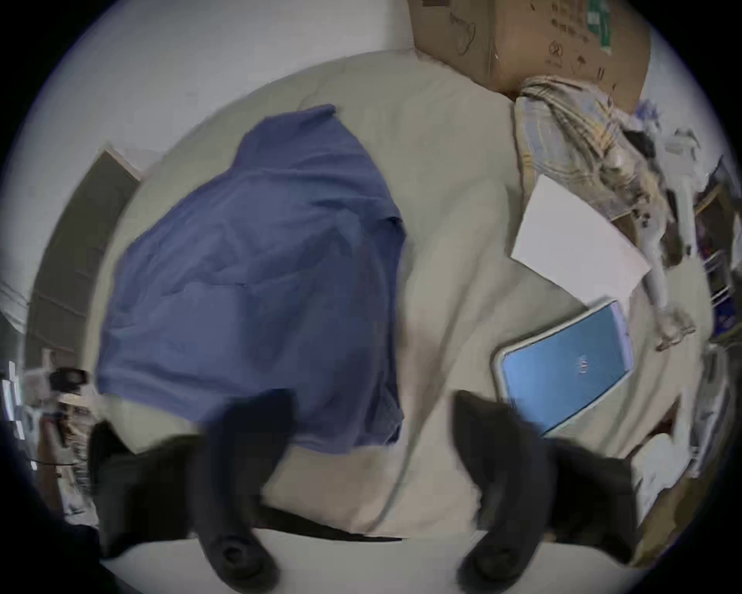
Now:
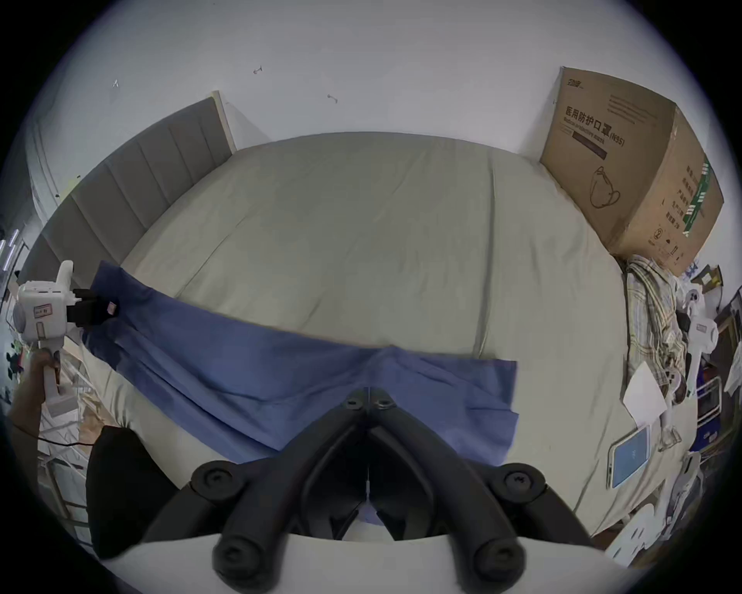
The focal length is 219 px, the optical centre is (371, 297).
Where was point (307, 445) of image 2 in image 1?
on the gripper
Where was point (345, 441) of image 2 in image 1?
on the gripper
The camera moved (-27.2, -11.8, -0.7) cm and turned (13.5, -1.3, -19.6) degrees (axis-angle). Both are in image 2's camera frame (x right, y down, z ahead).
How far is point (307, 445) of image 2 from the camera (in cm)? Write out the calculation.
Same point in image 1: it moves with the camera, so can't triangulate
Depth: about 6.1 cm
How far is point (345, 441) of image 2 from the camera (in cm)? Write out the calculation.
Same point in image 1: it moves with the camera, so can't triangulate
Depth: about 6.9 cm
